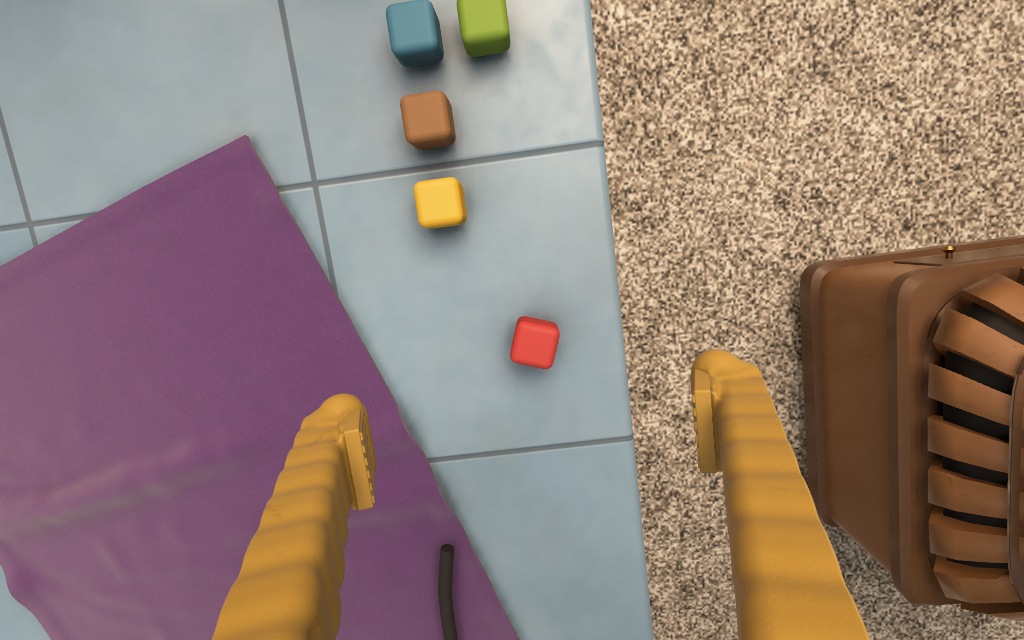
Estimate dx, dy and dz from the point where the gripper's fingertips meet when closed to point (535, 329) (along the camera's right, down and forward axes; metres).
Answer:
(0.010, -0.036, 0.151)

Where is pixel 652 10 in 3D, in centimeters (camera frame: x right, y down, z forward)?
(28.5, -62.8, 103.3)

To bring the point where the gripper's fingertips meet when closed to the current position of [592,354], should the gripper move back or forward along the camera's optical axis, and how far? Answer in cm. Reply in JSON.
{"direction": "forward", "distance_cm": 18.7}

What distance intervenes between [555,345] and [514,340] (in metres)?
0.031

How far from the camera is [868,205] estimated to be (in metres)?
1.079

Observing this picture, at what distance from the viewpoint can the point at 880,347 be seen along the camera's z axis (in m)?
0.852

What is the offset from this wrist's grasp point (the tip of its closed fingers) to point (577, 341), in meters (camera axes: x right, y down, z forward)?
(0.046, -0.025, 0.186)

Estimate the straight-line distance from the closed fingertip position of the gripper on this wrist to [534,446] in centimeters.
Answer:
21.2

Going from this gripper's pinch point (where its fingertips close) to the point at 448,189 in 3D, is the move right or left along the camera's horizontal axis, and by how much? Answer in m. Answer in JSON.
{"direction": "left", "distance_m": 0.053}

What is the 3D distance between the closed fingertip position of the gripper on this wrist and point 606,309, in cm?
20.0

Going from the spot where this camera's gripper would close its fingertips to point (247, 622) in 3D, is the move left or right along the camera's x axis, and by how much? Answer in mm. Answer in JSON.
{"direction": "left", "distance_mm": 58}

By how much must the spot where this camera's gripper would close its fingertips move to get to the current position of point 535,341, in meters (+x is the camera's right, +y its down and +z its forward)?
(0.010, -0.027, 0.152)

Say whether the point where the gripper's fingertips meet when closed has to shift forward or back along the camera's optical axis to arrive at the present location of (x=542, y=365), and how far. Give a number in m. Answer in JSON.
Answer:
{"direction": "forward", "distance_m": 0.156}

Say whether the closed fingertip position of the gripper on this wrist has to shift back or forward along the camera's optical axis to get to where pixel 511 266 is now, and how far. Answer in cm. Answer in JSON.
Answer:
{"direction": "forward", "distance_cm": 17.8}

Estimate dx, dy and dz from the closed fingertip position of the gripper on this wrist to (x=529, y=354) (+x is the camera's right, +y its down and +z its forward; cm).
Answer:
(0.5, -1.7, 15.4)

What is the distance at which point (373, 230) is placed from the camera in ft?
1.335

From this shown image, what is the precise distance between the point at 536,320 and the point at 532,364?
1.39 inches

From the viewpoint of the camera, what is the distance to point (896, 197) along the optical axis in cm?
107.4

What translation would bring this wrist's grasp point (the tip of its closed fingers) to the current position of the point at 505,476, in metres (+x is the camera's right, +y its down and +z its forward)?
(-0.013, 0.092, 0.207)

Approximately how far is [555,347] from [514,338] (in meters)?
0.032
